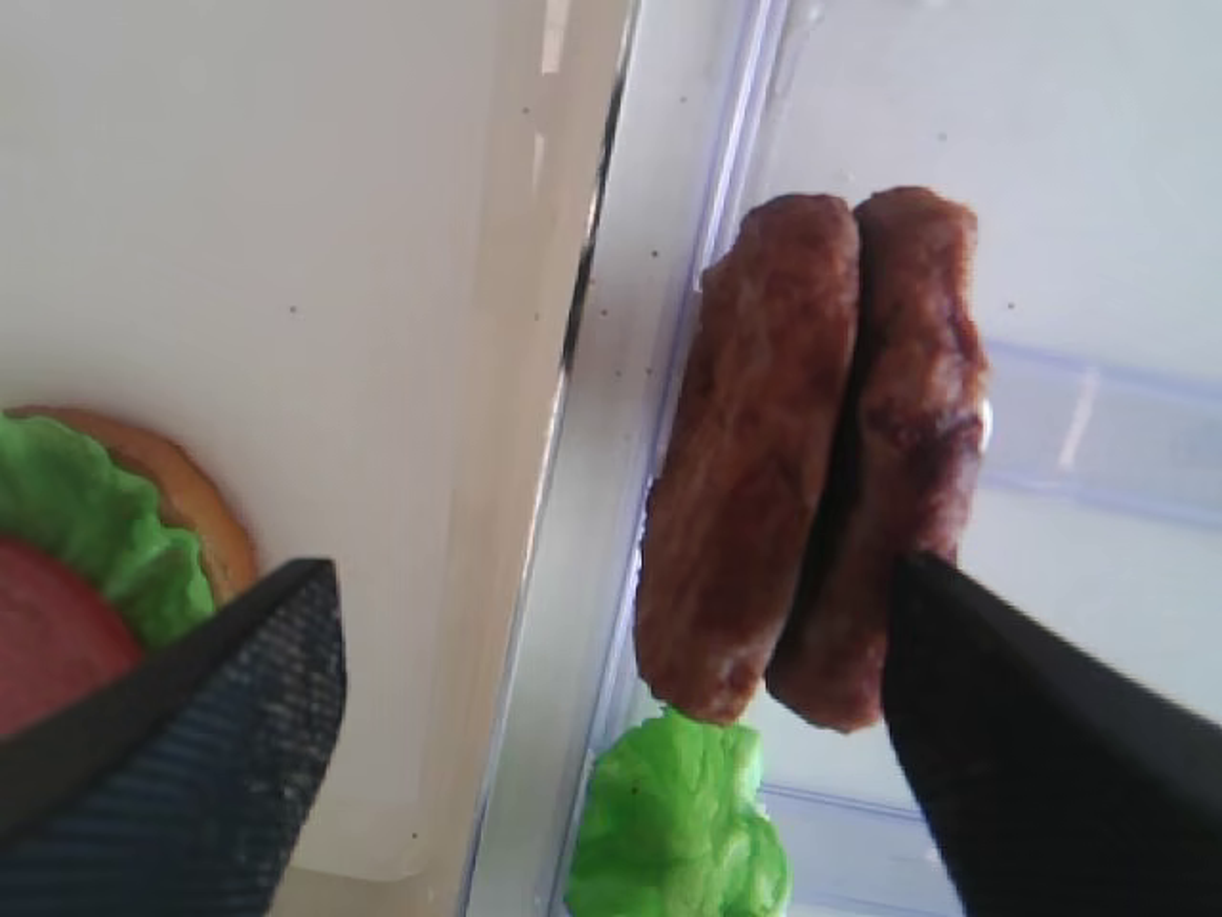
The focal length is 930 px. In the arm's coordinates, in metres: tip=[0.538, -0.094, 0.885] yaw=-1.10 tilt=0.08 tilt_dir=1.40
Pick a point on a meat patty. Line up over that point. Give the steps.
Meat patty: at (736, 491)
Going straight down, the gripper lands at: (639, 398)
Offset right in the picture ≈ 0.016 m
Offset up in the picture ≈ 0.016 m (measured parallel to the ground, though from here the point appears below the landing spot)
Picture right, in the arm's axes = (cos(yaw), sin(yaw)) = (cos(-1.10), sin(-1.10)) = (0.454, -0.891)
Picture up, in the arm's axes = (-sin(yaw), cos(yaw)) = (0.891, 0.454)
Move = offset right · picture right + offset up · picture up = 0.016 · (0.454, -0.891) + 0.016 · (0.891, 0.454) = (0.022, -0.007) m
Goal = tip + move = (0.538, -0.094) + (0.022, -0.007) = (0.560, -0.101) m
Distance to move = √(0.022² + (-0.007)²) = 0.023 m
Lined up already (within 0.02 m)? 0.023 ≥ 0.02, so no
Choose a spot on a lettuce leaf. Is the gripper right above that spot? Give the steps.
Lettuce leaf: at (69, 501)
Going straight down, the gripper lands at: (639, 398)
Offset right in the picture ≈ -0.122 m
Offset up in the picture ≈ -0.017 m
Picture right, in the arm's axes = (cos(yaw), sin(yaw)) = (cos(-1.10), sin(-1.10)) = (0.454, -0.891)
Picture up, in the arm's axes = (-sin(yaw), cos(yaw)) = (0.891, 0.454)
Move = offset right · picture right + offset up · picture up = -0.122 · (0.454, -0.891) + (-0.017) · (0.891, 0.454) = (-0.071, 0.101) m
Goal = tip + move = (0.538, -0.094) + (-0.071, 0.101) = (0.467, 0.007) m
Distance to move = √((-0.071)² + 0.101²) = 0.123 m
Lined up (within 0.02 m)? 0.123 ≥ 0.02, so no
